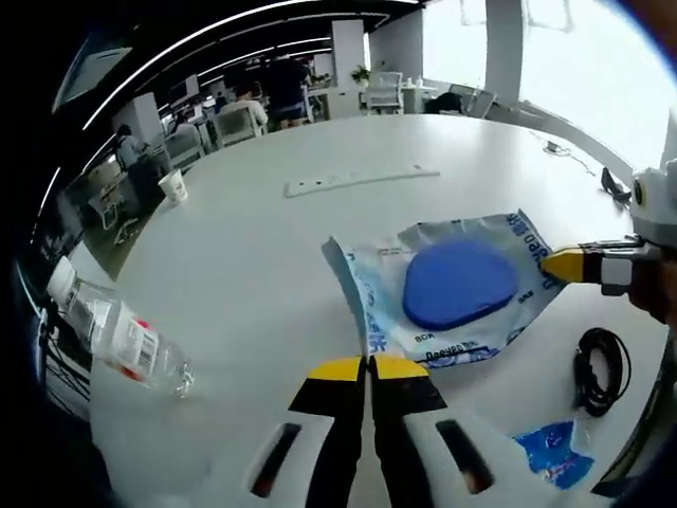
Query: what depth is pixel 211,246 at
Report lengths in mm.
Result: 296 millimetres or so.
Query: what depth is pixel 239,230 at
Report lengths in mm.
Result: 316 millimetres or so.
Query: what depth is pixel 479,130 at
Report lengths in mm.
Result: 661 millimetres or so.
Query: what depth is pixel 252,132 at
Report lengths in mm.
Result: 1835 millimetres or so.
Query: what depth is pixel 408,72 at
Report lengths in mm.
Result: 3184 millimetres or so.
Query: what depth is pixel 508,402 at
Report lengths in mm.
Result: 133 millimetres or so.
